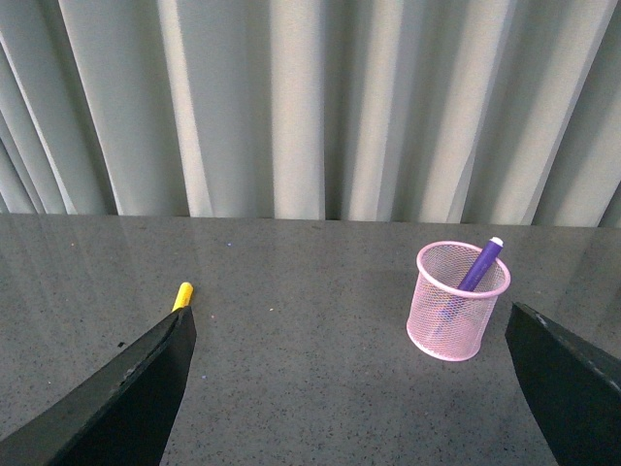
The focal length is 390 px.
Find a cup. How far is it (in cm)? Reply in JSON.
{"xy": [456, 312], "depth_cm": 36.9}
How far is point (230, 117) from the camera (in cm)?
58.3
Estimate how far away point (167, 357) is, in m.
0.084
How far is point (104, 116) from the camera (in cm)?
55.3
